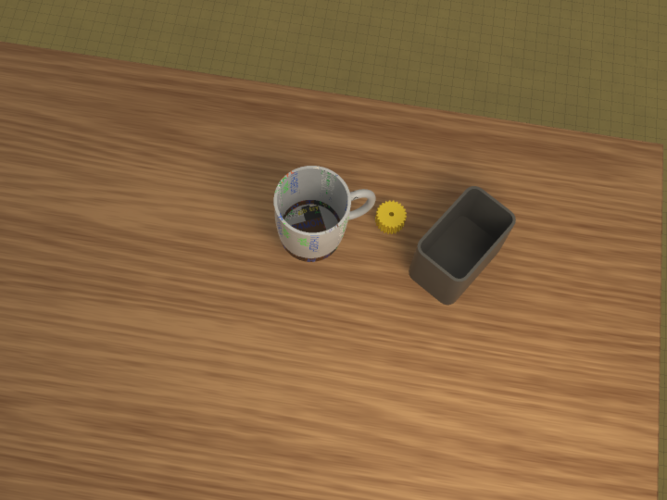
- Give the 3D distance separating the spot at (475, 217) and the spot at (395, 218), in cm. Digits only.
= 9.9
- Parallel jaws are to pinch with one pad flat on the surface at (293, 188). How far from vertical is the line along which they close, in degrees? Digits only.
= 88
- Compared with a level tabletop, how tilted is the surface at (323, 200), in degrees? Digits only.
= 84
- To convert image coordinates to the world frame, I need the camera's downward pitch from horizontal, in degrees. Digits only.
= 68
